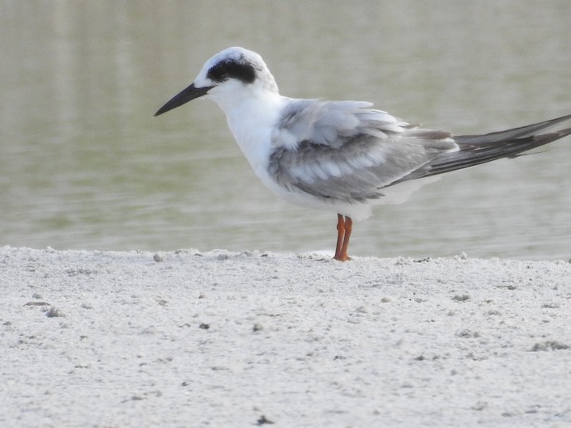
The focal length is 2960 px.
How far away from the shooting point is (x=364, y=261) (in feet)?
41.3

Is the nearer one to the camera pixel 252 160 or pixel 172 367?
pixel 172 367

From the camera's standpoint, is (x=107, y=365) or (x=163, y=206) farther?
(x=163, y=206)

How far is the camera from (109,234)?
17155 millimetres

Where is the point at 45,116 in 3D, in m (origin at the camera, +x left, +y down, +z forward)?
(2.04, -0.83, 25.23)

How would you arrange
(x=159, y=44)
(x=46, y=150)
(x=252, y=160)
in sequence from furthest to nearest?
(x=159, y=44)
(x=46, y=150)
(x=252, y=160)

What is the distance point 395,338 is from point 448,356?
411mm

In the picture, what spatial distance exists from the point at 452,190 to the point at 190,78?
8.24 meters

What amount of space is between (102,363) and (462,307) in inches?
63.0

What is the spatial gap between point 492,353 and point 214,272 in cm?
276

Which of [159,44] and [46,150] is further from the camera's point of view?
[159,44]

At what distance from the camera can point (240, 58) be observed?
13638 millimetres

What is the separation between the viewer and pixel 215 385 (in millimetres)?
9170

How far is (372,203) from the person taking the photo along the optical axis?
522 inches

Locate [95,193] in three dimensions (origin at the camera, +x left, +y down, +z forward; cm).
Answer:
(123, -13, 1925)

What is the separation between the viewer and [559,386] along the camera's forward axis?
8930 mm

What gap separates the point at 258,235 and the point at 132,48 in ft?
47.0

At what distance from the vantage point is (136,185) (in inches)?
772

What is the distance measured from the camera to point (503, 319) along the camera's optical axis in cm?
1029

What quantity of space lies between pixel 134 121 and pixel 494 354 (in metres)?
14.7

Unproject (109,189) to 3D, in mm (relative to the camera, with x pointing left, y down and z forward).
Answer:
(1153, -159, 19442)

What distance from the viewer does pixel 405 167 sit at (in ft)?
43.1

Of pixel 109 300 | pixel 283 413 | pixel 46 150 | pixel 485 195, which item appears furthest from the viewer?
pixel 46 150
